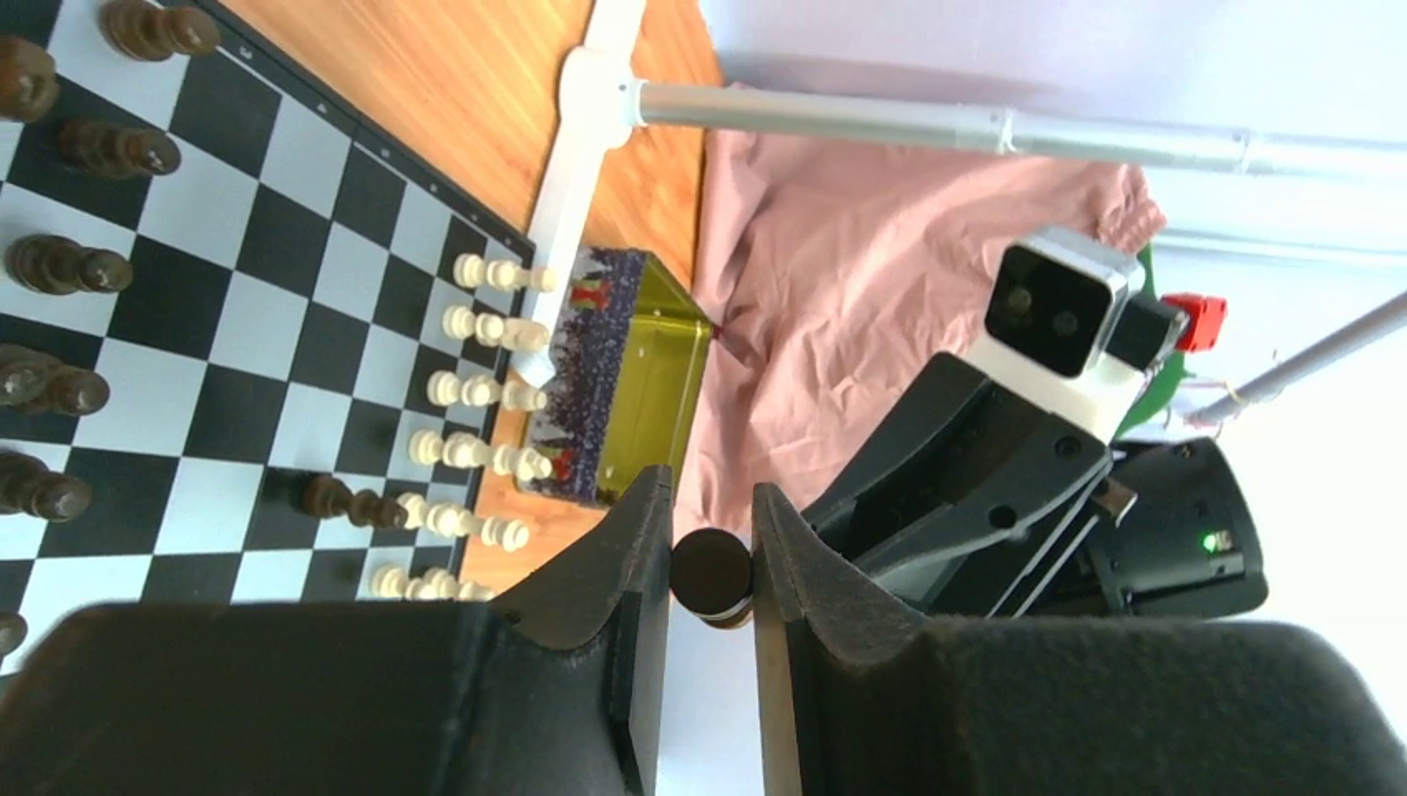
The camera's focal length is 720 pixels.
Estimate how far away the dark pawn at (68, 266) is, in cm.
17.7
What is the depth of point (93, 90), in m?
0.190
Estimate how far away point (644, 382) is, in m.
0.618
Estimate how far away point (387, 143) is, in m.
0.290
